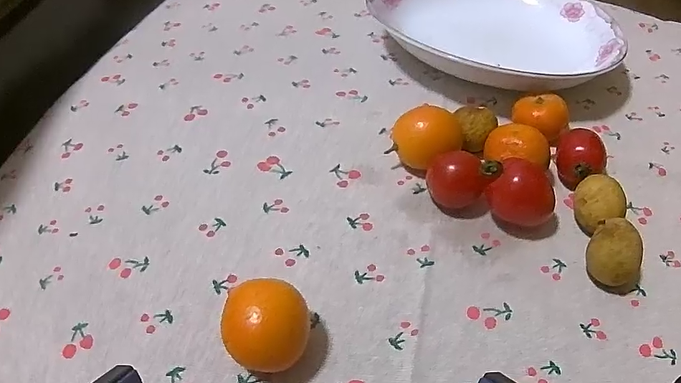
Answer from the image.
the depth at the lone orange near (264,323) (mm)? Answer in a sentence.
From the viewpoint of this photo, the lone orange near (264,323) is 183mm away.
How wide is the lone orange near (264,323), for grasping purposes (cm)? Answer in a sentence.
The span of the lone orange near (264,323) from edge to edge is 3.2cm.
